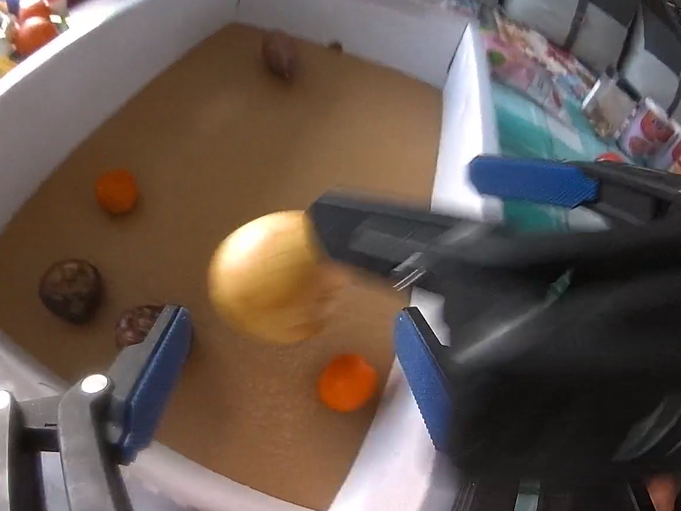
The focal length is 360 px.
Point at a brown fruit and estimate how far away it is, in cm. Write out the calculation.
Location: (280, 55)
Opposite edges: (261, 56), (298, 56)
Size in the image = 298 - 261 = 37 px
True size: about 3.7 cm
Depth = focal length * true size / size in the image = 360 * 3.7 / 37 = 36.0 cm
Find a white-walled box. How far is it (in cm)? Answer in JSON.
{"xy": [2, 134], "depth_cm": 18.0}
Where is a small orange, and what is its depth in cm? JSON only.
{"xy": [347, 383], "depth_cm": 17.0}
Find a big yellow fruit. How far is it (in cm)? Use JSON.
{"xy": [271, 278], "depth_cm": 14.4}
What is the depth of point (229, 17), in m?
0.41
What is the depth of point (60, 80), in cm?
21.5
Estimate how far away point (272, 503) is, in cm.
13.4
